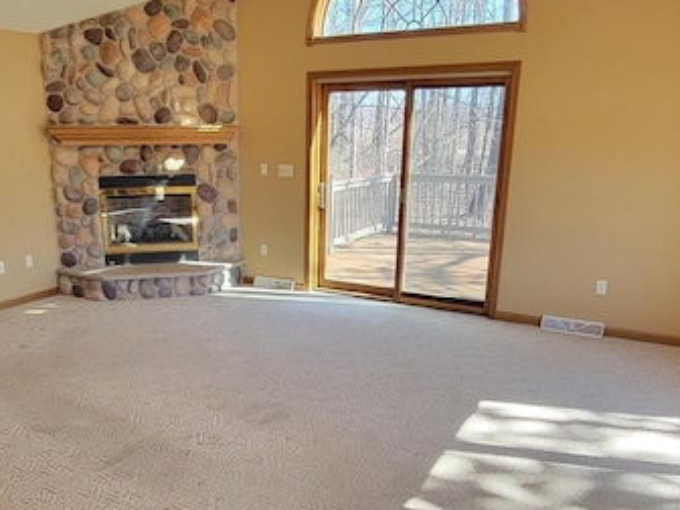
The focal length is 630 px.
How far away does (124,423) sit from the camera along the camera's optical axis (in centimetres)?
318

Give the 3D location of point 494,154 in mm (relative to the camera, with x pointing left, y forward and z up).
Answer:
(-1192, 5269, 769)

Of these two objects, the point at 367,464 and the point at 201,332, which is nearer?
the point at 367,464

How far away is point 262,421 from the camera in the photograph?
10.8 ft

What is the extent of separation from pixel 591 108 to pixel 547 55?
0.50 m

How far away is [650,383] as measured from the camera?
4.04 m

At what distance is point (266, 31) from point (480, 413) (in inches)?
156

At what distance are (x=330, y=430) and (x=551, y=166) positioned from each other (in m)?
2.83

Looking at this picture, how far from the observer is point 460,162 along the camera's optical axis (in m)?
5.46

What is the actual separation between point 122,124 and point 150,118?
0.90ft

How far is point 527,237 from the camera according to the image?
5134mm

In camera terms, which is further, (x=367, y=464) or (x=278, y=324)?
(x=278, y=324)

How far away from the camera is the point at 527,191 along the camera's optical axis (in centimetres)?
508

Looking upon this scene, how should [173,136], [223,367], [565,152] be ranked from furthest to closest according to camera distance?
[173,136], [565,152], [223,367]

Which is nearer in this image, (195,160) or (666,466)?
(666,466)

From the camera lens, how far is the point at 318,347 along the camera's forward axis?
451 cm

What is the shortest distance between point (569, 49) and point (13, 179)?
14.8 ft

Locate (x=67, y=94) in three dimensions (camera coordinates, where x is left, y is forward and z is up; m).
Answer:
(2.46, 5.57, 1.43)

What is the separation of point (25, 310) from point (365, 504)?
3897mm

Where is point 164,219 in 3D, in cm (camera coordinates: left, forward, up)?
(175, 614, 34)

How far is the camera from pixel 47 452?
112 inches

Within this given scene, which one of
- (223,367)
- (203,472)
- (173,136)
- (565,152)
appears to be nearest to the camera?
(203,472)

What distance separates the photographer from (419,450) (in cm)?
307
